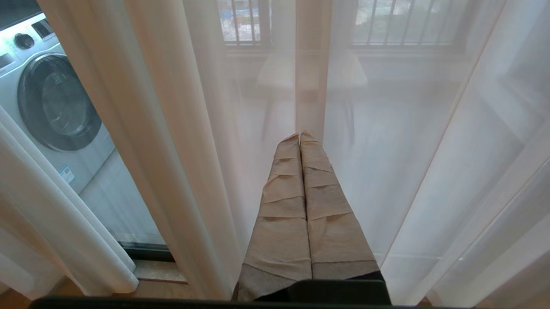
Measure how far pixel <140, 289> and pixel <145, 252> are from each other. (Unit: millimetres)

131

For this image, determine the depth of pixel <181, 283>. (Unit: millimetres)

1015

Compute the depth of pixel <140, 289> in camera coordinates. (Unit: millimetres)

1009

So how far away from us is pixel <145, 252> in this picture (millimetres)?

1069

